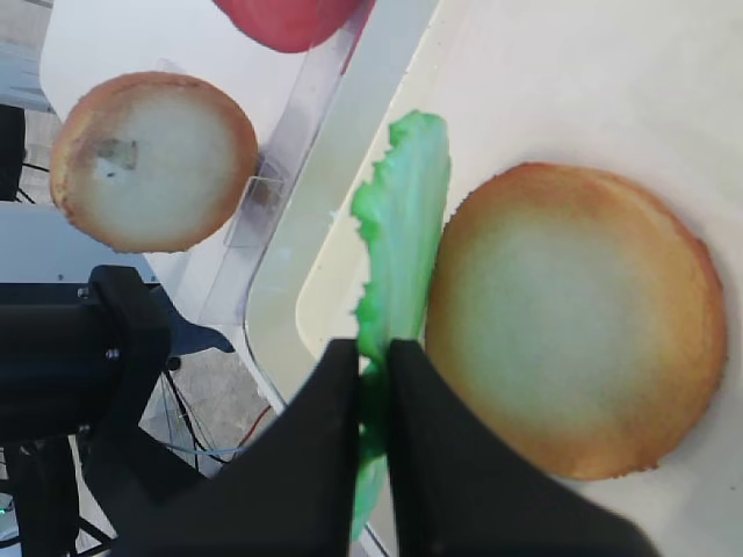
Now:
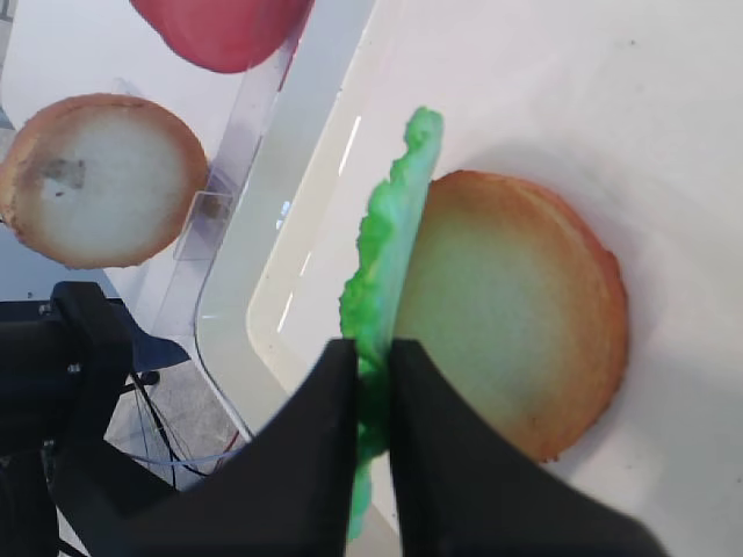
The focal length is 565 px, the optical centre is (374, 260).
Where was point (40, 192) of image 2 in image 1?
[92, 171]
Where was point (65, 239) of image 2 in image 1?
[115, 222]
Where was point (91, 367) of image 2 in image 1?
[129, 353]
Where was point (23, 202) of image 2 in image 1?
[75, 182]
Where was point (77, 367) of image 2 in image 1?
[115, 352]
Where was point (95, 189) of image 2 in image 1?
[147, 171]
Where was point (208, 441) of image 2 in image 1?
[228, 428]
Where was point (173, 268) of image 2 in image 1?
[222, 255]
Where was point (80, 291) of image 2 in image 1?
[118, 276]
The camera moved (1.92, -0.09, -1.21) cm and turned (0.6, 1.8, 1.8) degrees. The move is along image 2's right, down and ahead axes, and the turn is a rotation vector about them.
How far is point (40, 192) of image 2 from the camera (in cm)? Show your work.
Match in image 1: (92, 171)
Lens distortion: small
Corrected for the turn = (92, 171) rotated by (-0.6, -1.8, -1.8) degrees = (67, 185)
Parallax in x = 67 - 40 = 27 px
Pixels from centre = 67 - 374 = -307 px
Depth = (focal length * move right - pixels from centre * move ahead) / parallax = (565 * 1.92 - (-307) * (-1.21)) / 27 = (1084.8 - 371.47) / 27 = 713.33 / 27 = 26.4 cm
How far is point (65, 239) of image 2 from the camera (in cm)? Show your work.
Match in image 1: (115, 222)
Lens distortion: small
Corrected for the turn = (115, 222) rotated by (-0.6, -1.8, -1.8) degrees = (92, 236)
Parallax in x = 92 - 65 = 27 px
Pixels from centre = 92 - 374 = -282 px
Depth = (focal length * move right - pixels from centre * move ahead) / parallax = (565 * 1.92 - (-282) * (-1.21)) / 27 = (1084.8 - 341.22) / 27 = 743.58 / 27 = 27.5 cm
